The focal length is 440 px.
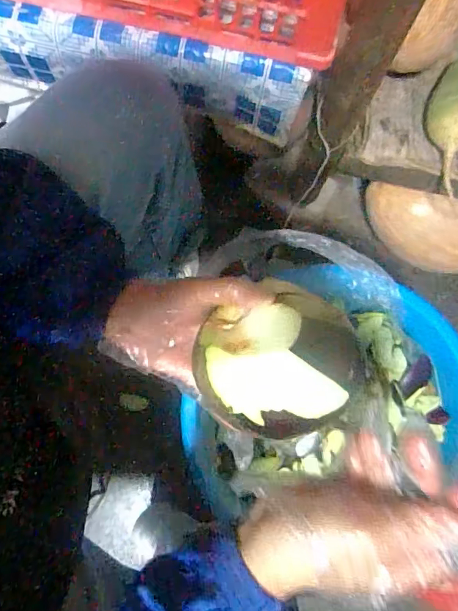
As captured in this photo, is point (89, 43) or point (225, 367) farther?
point (89, 43)

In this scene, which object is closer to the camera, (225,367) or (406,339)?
(225,367)

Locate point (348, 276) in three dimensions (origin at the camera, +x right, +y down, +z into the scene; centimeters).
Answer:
(13.9, -3.6, 53.1)

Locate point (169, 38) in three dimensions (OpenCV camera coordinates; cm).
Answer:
(-5.7, -25.5, 40.9)

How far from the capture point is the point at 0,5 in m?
0.409

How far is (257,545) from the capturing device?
0.884 ft

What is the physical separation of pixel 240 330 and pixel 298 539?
12.5 centimetres

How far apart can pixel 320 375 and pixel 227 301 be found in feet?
0.274

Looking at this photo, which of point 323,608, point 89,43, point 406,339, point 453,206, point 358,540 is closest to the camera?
point 358,540

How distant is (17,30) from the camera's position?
1.362 feet

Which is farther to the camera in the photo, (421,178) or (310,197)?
(310,197)

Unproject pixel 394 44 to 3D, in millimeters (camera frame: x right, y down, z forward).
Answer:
(145, -231, 388)

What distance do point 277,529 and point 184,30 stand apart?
424mm

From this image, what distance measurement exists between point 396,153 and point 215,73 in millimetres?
283

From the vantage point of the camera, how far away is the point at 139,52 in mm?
414

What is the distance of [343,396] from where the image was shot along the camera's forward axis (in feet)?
0.894

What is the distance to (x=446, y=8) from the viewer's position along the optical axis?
0.486 meters

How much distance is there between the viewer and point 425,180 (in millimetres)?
606

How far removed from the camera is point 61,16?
40.8cm

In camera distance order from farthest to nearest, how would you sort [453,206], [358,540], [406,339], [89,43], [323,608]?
[323,608] > [453,206] > [406,339] > [89,43] > [358,540]

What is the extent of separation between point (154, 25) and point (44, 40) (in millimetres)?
113

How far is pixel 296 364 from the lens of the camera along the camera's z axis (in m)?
0.261

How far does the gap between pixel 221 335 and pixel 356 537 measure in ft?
0.452
